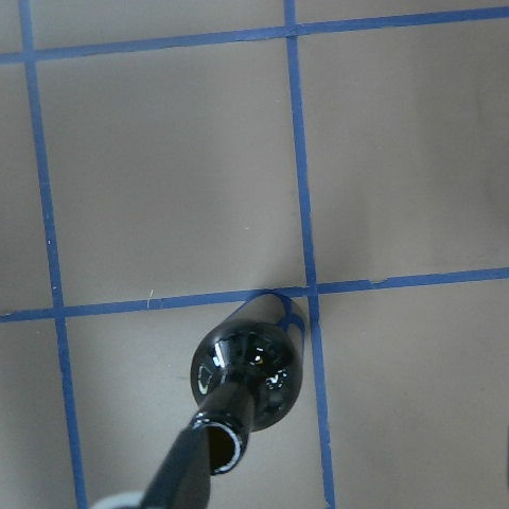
After going 7 inches forward, am I still short of the wine at (243,383)?
No
Is the robot's tool lined up with the wine at (243,383), allowing 1 inch of error?
No
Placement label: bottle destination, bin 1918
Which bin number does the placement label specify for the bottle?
The placement label specifies bin 1918.
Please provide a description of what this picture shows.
A dark, glossy bottle is seen from above, near its open mouth, on a grey surface marked with a grid of blue lines.
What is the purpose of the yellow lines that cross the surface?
The lines are blue, not yellow; they form a grid.
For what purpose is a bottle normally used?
Holding and pouring liquids.
